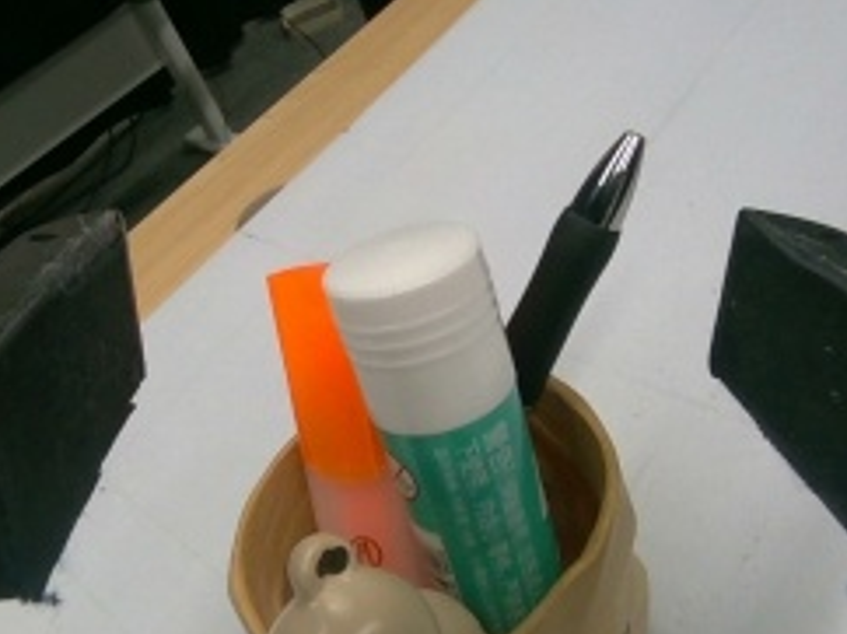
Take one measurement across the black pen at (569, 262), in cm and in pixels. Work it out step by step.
Actual span ≈ 1.1 cm
Opposite edges: (542, 249), (596, 276)
Span in pixels = √((596 − 542)² + (276 − 249)²) = 60 px
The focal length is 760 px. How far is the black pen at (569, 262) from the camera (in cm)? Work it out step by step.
Depth = focal length × actual span / span in pixels = 760 × 1.1 / 60 = 13.9 cm
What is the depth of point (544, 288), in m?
0.140
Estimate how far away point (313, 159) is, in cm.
37.8
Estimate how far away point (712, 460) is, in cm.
21.1
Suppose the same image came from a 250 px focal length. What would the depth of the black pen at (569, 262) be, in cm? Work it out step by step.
Depth = focal length × actual span / span in pixels = 250 × 1.1 / 60 = 4.6 cm
